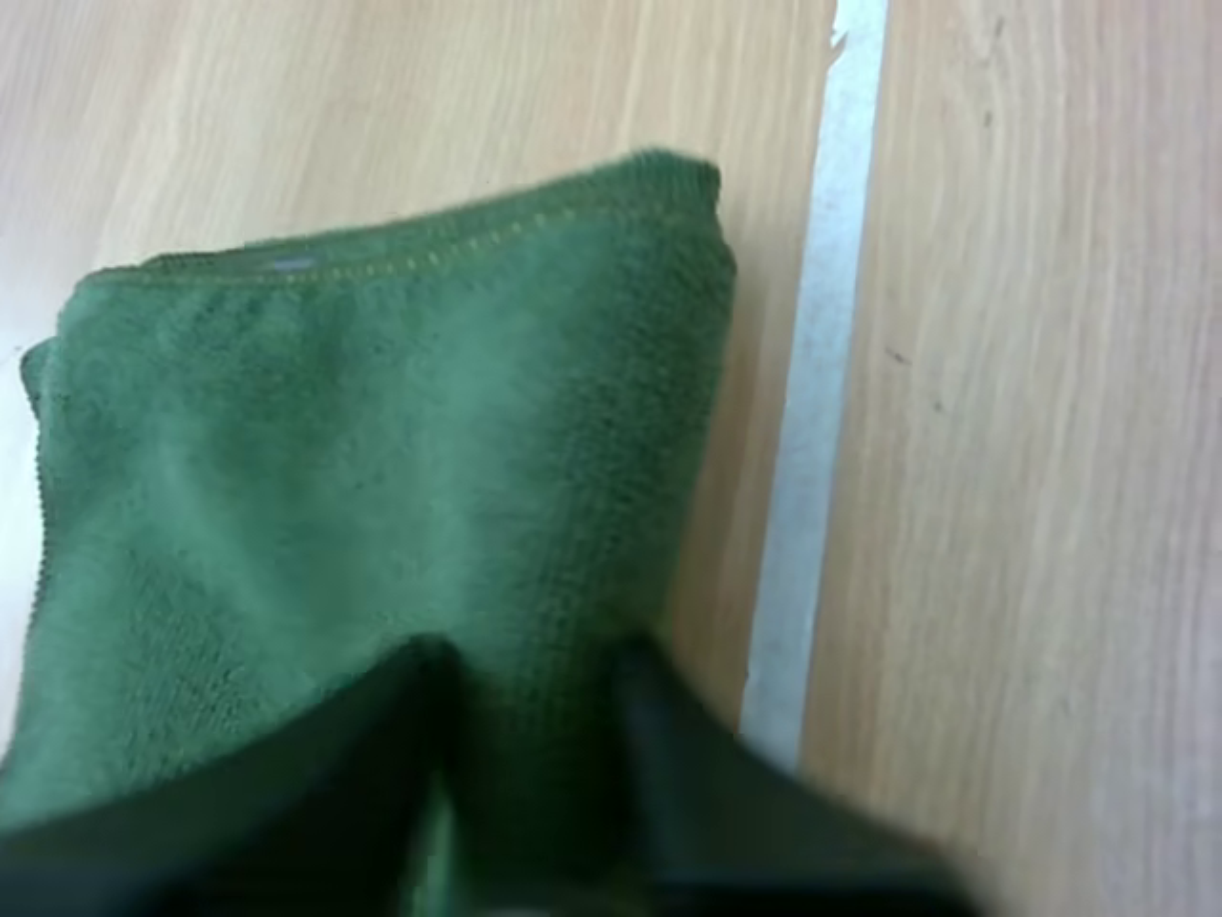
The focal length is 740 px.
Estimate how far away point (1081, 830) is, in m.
0.123
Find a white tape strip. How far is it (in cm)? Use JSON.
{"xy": [783, 631], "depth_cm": 14.8}
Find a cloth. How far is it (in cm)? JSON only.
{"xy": [329, 447], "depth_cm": 14.6}
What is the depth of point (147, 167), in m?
0.256
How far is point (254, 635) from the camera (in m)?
0.144
